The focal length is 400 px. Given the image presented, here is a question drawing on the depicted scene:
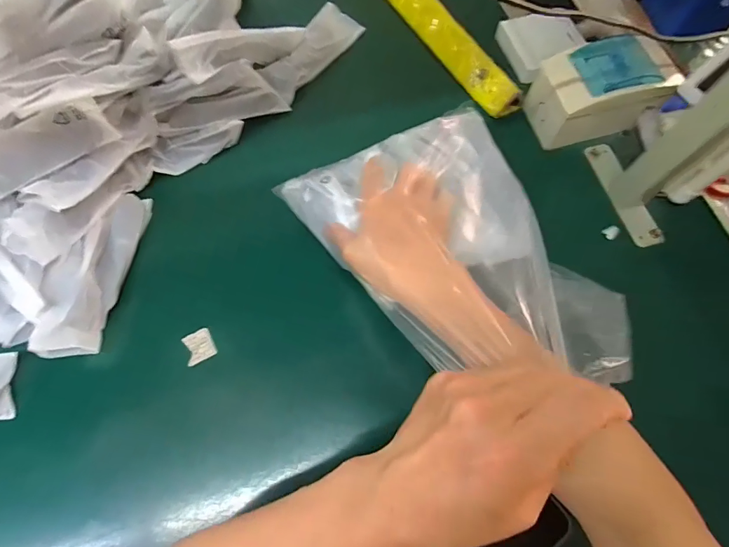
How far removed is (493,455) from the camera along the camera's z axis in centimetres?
15.7

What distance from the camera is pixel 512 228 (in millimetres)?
366

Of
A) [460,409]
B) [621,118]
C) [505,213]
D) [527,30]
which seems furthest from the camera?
[527,30]

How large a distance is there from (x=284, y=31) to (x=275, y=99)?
84 mm

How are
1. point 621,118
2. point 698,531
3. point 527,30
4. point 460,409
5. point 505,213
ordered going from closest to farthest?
1. point 460,409
2. point 698,531
3. point 505,213
4. point 621,118
5. point 527,30

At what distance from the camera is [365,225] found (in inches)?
12.45

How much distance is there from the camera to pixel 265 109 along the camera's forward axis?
48.1 centimetres

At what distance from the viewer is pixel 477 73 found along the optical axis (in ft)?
1.621

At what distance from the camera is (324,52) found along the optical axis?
508 mm

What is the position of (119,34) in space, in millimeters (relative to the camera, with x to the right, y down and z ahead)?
(-264, -258, 435)

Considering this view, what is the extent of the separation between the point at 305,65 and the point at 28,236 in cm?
34.2

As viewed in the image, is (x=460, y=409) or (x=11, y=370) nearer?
(x=460, y=409)

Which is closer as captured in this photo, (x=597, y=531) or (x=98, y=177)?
(x=597, y=531)

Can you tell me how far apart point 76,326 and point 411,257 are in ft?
1.008

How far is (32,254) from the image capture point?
1.177ft

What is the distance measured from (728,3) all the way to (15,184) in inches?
28.76

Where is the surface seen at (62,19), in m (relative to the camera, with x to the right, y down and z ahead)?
(-0.296, -0.248, 0.395)

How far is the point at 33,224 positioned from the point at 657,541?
0.513 meters

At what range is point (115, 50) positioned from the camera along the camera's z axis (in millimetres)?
426

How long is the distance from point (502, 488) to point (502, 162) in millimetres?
305

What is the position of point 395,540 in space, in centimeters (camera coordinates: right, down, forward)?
(1.4, 11.9, 18.0)

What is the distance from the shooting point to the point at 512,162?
1.679 ft

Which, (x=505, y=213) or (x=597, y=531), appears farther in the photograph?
(x=505, y=213)
